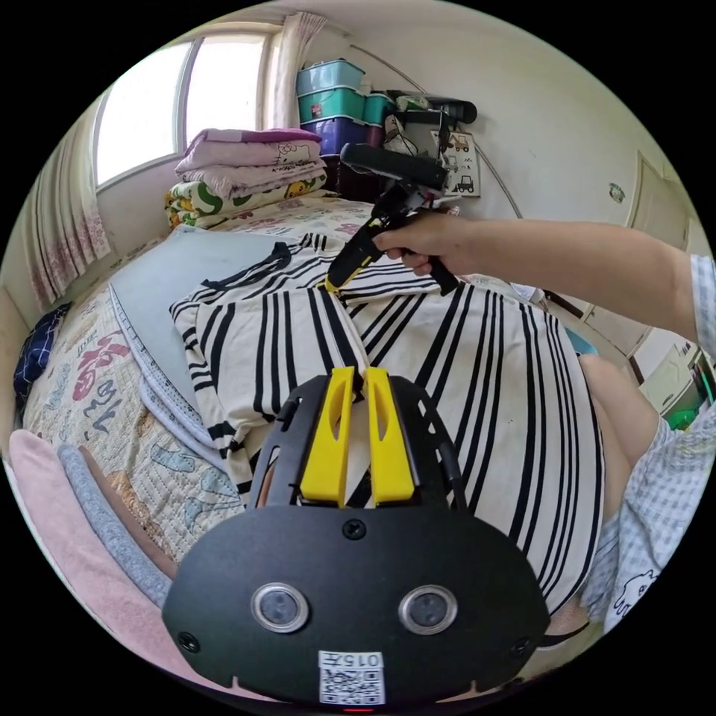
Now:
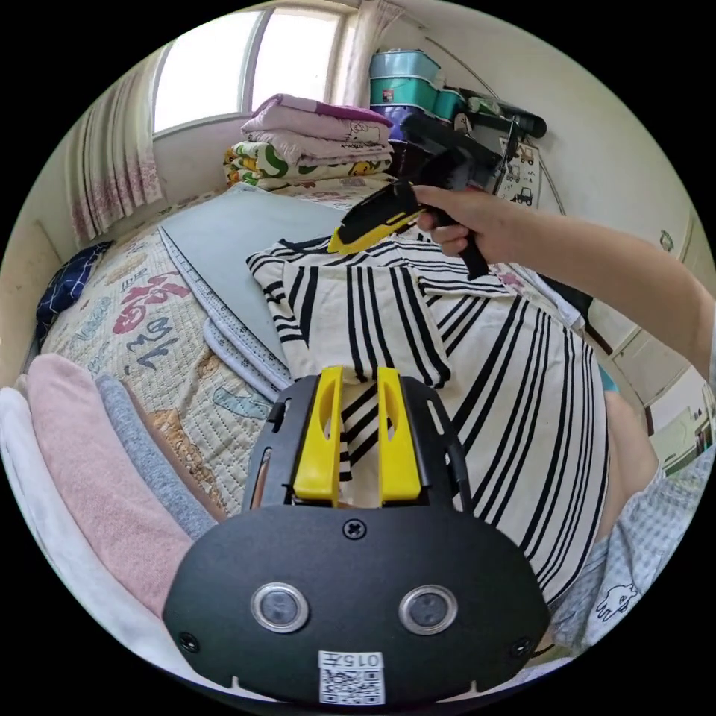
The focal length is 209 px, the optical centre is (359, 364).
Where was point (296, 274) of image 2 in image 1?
[210, 315]
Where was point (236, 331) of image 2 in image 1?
[162, 385]
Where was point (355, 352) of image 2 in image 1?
[260, 386]
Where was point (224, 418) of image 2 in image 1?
[161, 474]
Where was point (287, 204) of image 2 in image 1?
[220, 240]
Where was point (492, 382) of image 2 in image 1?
[434, 382]
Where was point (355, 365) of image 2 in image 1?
[255, 404]
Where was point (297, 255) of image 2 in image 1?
[218, 294]
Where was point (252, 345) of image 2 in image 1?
[175, 398]
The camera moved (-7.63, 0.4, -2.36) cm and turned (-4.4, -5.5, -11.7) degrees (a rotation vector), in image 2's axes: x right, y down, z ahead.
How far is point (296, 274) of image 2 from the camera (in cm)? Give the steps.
Match in image 1: (210, 315)
Lens distortion: too large to triangulate
Estimated depth ≈ 28.7 cm
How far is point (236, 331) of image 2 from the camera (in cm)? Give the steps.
Match in image 1: (162, 385)
Lens distortion: too large to triangulate
Estimated depth ≈ 25.2 cm
